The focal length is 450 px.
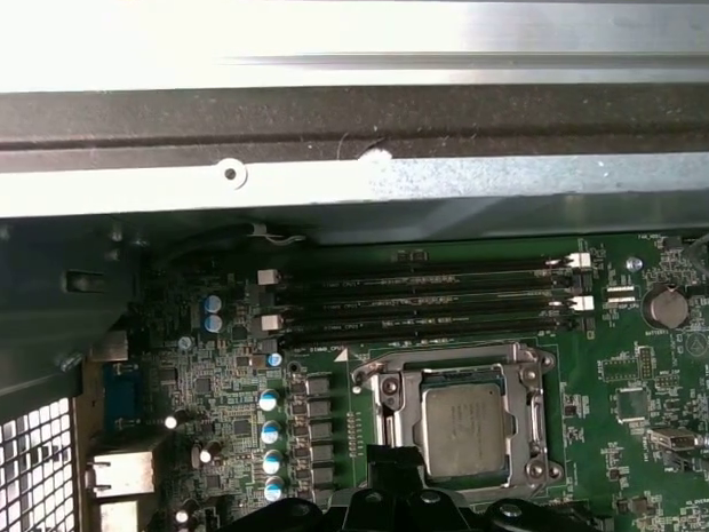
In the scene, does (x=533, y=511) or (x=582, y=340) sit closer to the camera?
(x=533, y=511)

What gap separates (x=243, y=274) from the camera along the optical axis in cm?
21.7

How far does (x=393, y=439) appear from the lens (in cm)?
21.2

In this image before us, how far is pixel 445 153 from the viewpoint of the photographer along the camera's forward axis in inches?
2.93

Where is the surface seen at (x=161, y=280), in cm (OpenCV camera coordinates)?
(-9.1, 0.7, 21.4)

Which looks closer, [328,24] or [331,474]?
[331,474]

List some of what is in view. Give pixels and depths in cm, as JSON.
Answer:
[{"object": "case wall", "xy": [359, 41], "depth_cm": 25.1}]

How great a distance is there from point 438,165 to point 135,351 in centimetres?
18.0

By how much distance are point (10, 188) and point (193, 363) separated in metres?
0.157

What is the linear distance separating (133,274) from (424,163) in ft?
0.457

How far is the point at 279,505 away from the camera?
0.099 metres

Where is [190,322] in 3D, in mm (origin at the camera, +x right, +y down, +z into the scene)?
(-78, 27, 213)

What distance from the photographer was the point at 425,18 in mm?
254

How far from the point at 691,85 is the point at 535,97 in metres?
0.029

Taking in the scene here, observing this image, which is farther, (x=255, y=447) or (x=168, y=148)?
(x=255, y=447)

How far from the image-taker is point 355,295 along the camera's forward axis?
0.220 metres

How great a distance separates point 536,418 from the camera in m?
0.217

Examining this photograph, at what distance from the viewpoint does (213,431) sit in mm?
211
